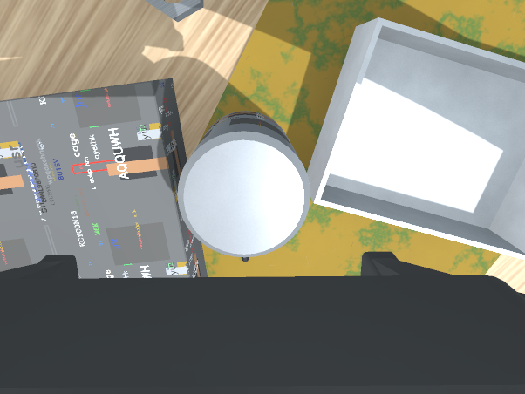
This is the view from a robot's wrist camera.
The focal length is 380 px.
Right or left: which way to slide the gripper toward the box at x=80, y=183?
a) right
b) left
-> b
Is the bin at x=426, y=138 sitting left or right of the fingertips?
a) left
b) right
-> b
Is the nut within 50 millimetres of the gripper's line of approach?
a) Yes
b) No
-> b
I need the distance between the fingertips and the can.
a) 62 millimetres
b) 90 millimetres
-> b
